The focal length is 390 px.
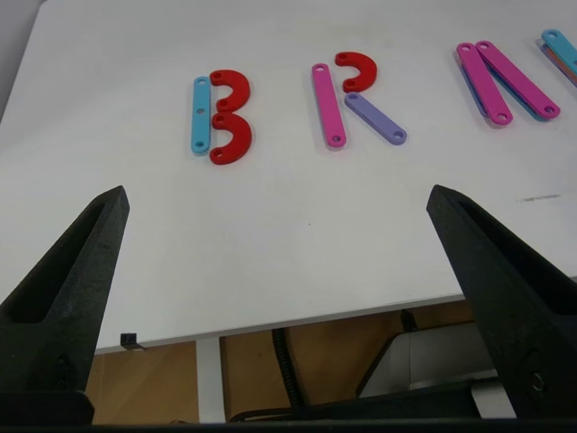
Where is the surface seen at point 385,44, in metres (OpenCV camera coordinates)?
(0.115, -0.206, 0.474)

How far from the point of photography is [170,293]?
0.326m

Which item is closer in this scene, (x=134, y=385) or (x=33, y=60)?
(x=33, y=60)

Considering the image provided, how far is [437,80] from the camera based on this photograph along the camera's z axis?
17.24 inches

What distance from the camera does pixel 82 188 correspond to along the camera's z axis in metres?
0.389

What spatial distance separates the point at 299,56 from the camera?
1.551 feet

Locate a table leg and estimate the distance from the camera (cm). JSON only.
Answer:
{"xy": [210, 381], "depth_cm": 94.4}

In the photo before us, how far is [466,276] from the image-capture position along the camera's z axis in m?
0.108

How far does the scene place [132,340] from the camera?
0.307 m

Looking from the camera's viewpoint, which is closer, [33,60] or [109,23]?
[33,60]

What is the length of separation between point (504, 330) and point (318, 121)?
35.0 cm

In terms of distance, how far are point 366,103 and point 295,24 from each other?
172 millimetres

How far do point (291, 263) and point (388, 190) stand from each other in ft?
0.378

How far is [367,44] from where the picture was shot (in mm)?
476

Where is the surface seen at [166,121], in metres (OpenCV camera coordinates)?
(-0.140, -0.108, 0.432)

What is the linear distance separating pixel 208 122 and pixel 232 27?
18.4cm

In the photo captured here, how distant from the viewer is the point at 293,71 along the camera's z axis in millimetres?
460

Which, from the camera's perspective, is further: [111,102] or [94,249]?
[111,102]
